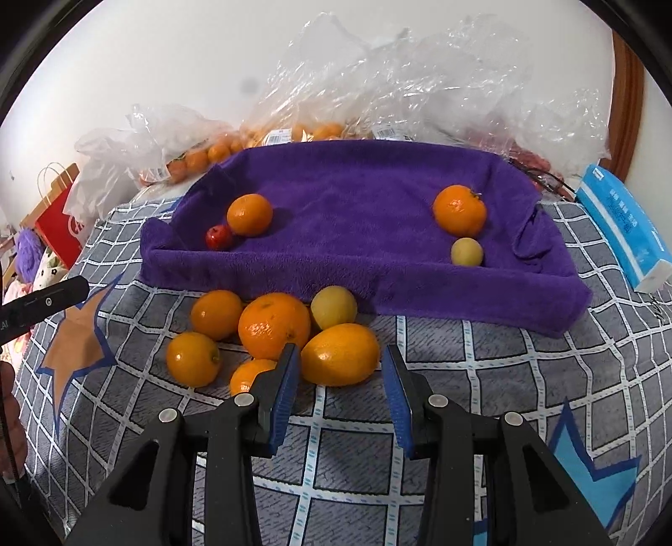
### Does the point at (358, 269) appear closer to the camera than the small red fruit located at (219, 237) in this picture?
yep

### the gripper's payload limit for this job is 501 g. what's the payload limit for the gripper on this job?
the payload limit is 501 g.

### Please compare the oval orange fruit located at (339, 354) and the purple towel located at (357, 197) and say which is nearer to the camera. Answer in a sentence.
Of the two, the oval orange fruit located at (339, 354) and the purple towel located at (357, 197), the one nearest the camera is the oval orange fruit.

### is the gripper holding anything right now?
no, the jaws are open and there's nothing between them.

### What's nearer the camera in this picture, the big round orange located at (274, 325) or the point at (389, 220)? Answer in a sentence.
Of the big round orange located at (274, 325) and the point at (389, 220), the camera is closer to the big round orange located at (274, 325).

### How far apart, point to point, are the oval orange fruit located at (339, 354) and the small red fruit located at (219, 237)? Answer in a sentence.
The oval orange fruit located at (339, 354) and the small red fruit located at (219, 237) are 14.9 cm apart.

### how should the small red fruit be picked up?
close the jaws on it slowly and gently so it doesn't get bruised or roll away.

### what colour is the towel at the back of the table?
the towel is purple.

